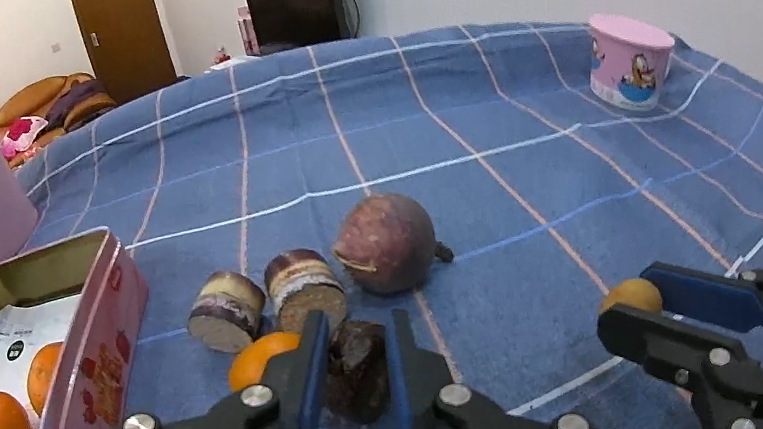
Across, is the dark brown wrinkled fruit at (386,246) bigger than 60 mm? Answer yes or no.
No.

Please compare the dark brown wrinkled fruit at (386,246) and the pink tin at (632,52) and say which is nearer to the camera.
The dark brown wrinkled fruit, I think.

